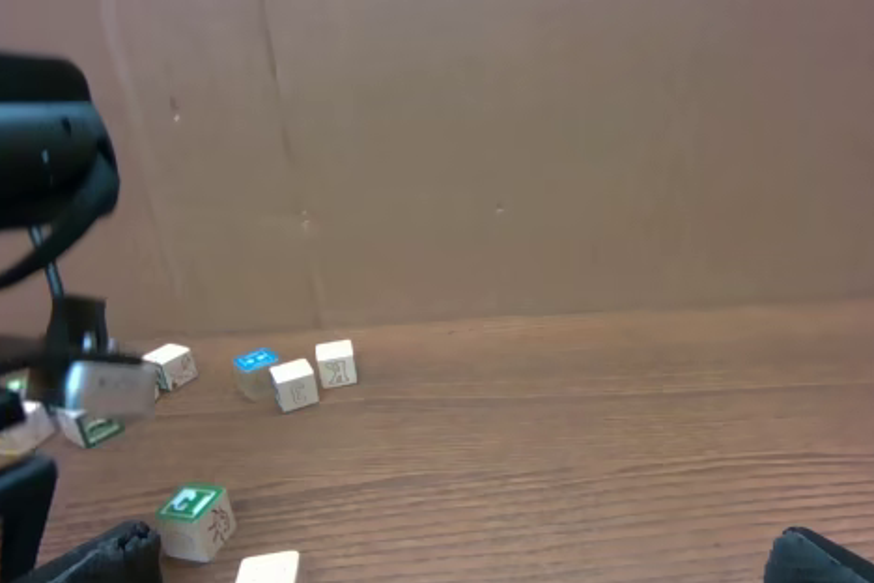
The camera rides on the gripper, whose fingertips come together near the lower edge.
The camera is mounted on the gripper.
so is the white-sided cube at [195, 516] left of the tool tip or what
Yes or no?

Yes.

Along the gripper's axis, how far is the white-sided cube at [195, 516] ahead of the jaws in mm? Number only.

193

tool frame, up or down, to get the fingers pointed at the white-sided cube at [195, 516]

down

